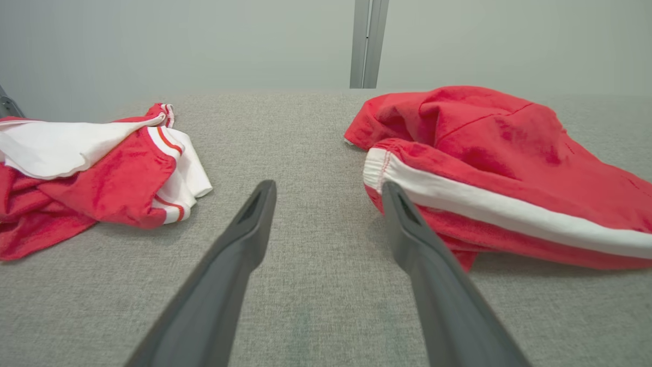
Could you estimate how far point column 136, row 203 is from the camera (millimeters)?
The camera is 170 millimeters from point column 136, row 203.
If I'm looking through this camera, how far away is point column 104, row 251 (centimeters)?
Estimated at 17.7 centimeters.
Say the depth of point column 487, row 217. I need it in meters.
I'd estimate 0.140 meters.
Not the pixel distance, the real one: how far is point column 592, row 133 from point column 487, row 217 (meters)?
About 0.287 meters, straight-line.
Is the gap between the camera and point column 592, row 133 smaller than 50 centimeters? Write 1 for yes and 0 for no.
1
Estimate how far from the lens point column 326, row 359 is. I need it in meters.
0.139 meters or so.
